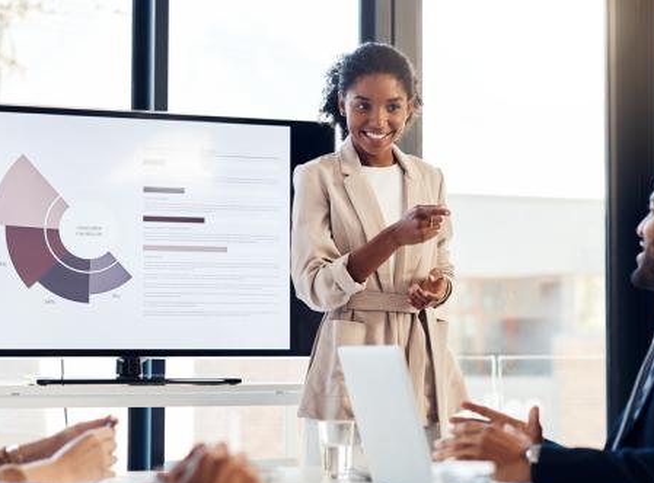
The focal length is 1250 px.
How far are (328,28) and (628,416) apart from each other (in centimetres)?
228

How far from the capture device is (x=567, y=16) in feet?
14.6

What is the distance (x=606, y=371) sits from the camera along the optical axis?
4.40 m

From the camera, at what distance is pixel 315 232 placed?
3267 mm

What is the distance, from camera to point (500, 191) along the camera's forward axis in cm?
427

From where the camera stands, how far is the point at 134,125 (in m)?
3.74

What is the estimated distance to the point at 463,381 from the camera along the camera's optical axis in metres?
3.35

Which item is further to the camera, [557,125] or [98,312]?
[557,125]

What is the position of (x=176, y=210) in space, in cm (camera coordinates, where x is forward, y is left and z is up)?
(375, 45, 9)

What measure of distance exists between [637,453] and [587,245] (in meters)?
2.60

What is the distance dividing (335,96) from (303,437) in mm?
1024

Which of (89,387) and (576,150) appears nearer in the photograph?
(89,387)

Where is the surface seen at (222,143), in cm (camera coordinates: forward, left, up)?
(380, 32, 30)

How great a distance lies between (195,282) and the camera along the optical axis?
12.3ft

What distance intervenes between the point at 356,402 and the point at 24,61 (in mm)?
2333

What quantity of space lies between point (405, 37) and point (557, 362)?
128cm

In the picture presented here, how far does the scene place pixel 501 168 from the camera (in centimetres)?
427

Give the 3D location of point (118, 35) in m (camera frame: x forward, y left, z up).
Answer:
(4.02, 0.66, 0.65)

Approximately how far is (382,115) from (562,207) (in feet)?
4.11

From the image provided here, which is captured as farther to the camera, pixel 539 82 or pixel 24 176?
pixel 539 82

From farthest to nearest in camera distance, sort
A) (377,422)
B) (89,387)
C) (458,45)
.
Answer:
(458,45)
(89,387)
(377,422)

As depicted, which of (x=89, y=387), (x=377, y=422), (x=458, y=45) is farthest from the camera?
(x=458, y=45)

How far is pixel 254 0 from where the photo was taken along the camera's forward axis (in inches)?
164
